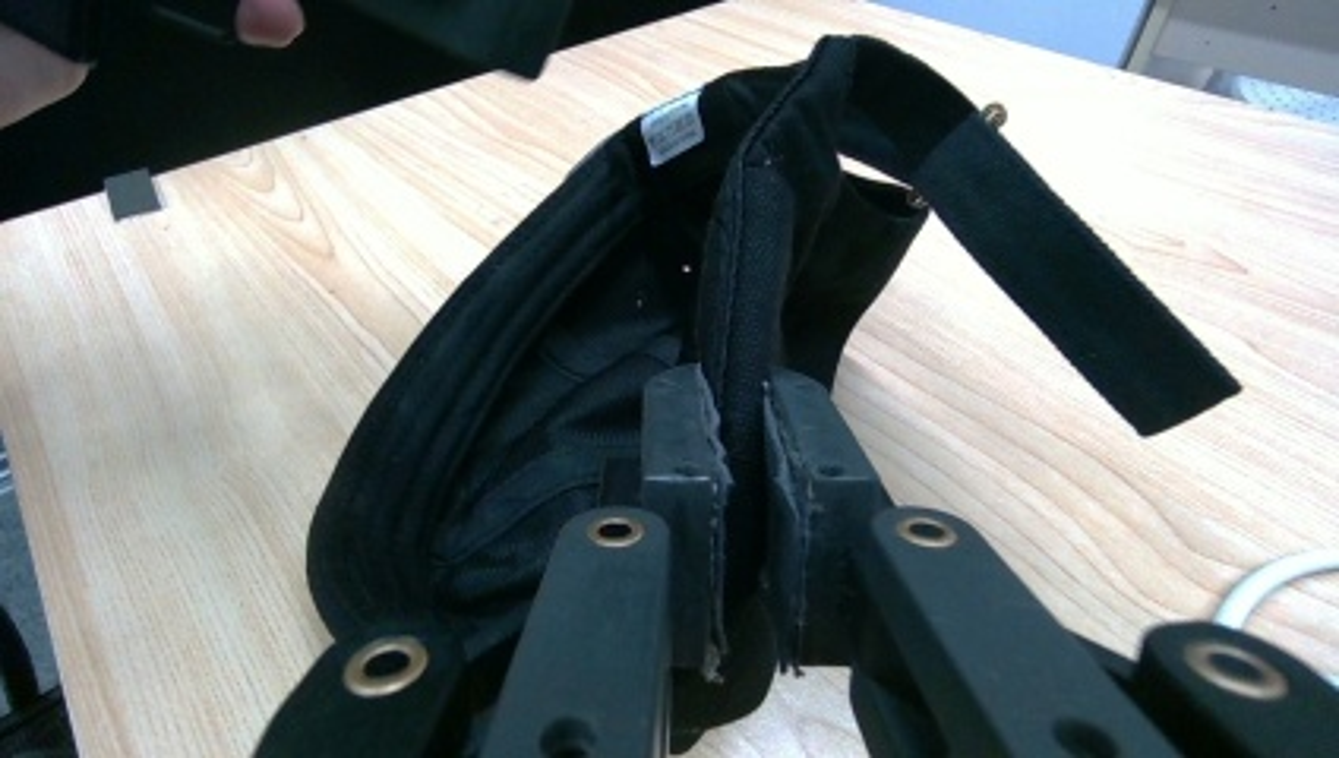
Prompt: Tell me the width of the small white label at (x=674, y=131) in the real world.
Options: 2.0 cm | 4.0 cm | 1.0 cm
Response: 2.0 cm

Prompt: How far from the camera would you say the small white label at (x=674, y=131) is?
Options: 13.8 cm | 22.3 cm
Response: 22.3 cm

